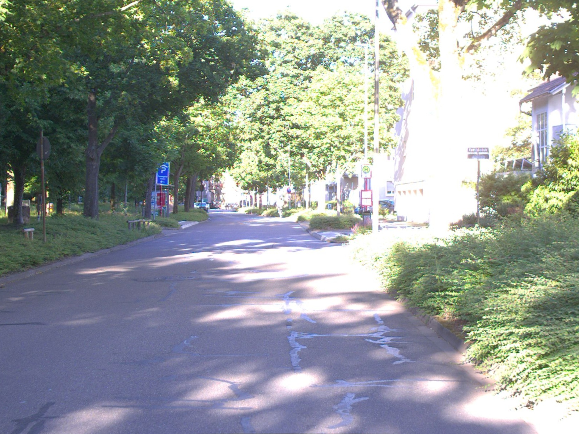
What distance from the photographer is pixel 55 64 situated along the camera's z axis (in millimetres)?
29253

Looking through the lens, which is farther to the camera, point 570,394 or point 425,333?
point 425,333

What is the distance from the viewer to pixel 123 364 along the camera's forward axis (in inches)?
454

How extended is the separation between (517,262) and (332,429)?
5.58 m

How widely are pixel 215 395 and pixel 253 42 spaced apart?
34.6 meters

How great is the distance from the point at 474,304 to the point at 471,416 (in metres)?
4.61

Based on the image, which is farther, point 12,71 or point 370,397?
point 12,71

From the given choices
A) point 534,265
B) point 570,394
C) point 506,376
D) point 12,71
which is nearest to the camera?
point 570,394

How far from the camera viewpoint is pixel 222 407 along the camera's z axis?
9294 millimetres

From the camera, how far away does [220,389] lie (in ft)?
33.3

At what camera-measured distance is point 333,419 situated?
888 centimetres

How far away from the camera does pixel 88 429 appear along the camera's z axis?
827 cm

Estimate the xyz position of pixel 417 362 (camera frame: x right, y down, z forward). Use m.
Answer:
(1.24, 1.40, 12.02)

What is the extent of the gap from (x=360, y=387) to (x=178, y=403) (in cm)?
179

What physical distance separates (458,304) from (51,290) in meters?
9.54

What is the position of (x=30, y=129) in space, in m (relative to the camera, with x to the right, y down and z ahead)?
(-10.44, -3.50, 49.93)

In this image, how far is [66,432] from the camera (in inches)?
322

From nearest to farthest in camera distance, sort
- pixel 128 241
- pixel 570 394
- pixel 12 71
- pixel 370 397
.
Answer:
pixel 570 394, pixel 370 397, pixel 12 71, pixel 128 241

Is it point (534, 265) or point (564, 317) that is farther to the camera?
point (534, 265)

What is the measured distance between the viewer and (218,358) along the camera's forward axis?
12.1 m

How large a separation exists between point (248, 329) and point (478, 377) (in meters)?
4.29

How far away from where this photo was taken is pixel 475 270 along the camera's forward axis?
14501 mm

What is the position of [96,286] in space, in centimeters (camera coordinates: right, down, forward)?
(-349, 125, 2240)
